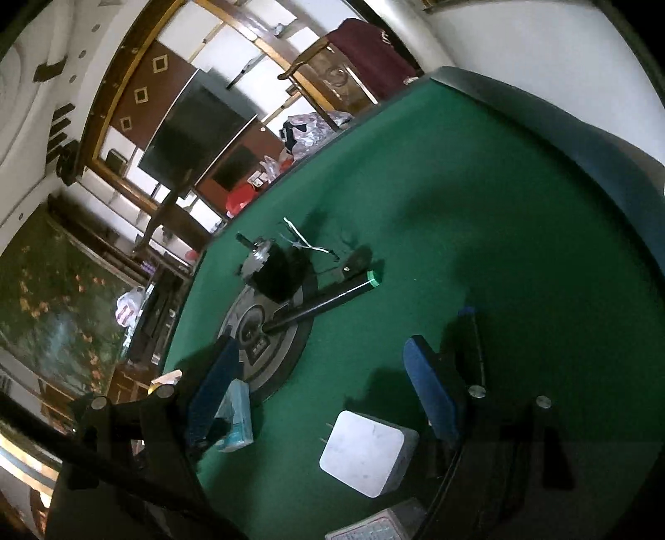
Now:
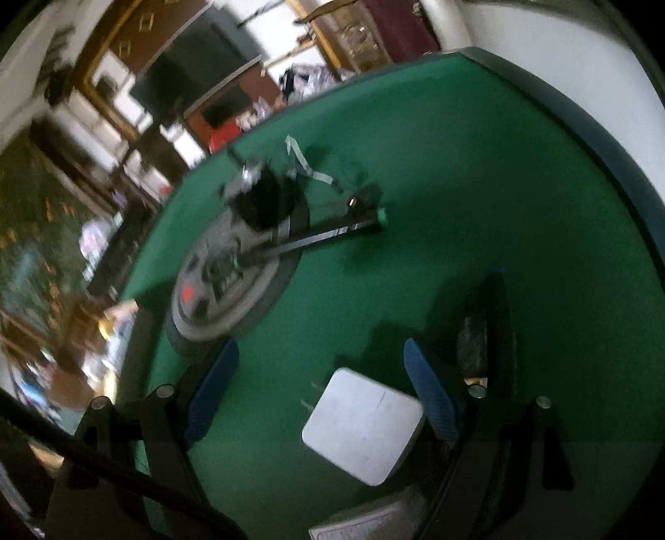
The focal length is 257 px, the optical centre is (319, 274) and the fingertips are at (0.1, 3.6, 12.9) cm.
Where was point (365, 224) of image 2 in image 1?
[360, 286]
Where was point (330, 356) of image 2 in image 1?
[340, 400]
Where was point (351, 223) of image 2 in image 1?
[348, 287]
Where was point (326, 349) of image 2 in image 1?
[337, 395]
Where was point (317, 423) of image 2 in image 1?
[329, 453]
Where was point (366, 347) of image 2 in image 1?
[366, 390]
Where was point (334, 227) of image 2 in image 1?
[336, 292]
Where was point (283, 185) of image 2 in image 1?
[291, 258]
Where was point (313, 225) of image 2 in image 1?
[320, 289]
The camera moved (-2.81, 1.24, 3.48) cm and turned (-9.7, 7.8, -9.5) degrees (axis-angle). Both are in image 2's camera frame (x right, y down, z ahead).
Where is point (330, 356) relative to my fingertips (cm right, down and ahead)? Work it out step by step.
Match in image 1: (340, 400)
Lens distortion: small
Corrected for the turn = (340, 400) rotated by (9.7, -7.8, 9.5) degrees = (288, 349)
Shift in x = 288 - 330 = -42 px
Pixels from centre = 288 - 319 = -31 px
Depth = (focal length × move right - pixels from centre × move ahead) / shift = (257 × (-2.81) - (-31) × 3.48) / (-42) = (-722.17 - (-107.88)) / (-42) = -614.29 / (-42) = 14.6 cm
Right of the camera = (x - centre x) × depth / focal length = (330 - 319) × 14.6 / 257 = 0.6 cm
Down from the camera = (y - centre y) × depth / focal length = (356 - 274) × 14.6 / 257 = 4.7 cm
From the fingertips = (right, down, depth) - fingertips = (0.6, 4.7, 14.6) - (0.1, 3.6, 12.9) = (0.5, 1.1, 1.7) cm
Between the fingers? maybe
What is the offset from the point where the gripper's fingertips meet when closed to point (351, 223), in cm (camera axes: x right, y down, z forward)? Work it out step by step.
Match in image 1: (348, 287)
Lens distortion: small
Corrected for the turn = (348, 287) rotated by (9.7, -7.8, 9.5) degrees = (314, 245)
Shift in x = 314 - 351 = -37 px
Pixels from centre = 314 - 319 = -5 px
Depth = (focal length × move right - pixels from centre × move ahead) / shift = (257 × (-2.81) - (-5) × 3.48) / (-37) = (-722.17 - (-17.4)) / (-37) = -704.77 / (-37) = 19.0 cm
Right of the camera = (x - centre x) × depth / focal length = (351 - 319) × 19.0 / 257 = 2.4 cm
Down from the camera = (y - centre y) × depth / focal length = (223 - 274) × 19.0 / 257 = -3.8 cm
From the fingertips = (right, down, depth) - fingertips = (2.4, -3.8, 19.0) - (0.1, 3.6, 12.9) = (2.3, -7.4, 6.1) cm
Between the fingers? no
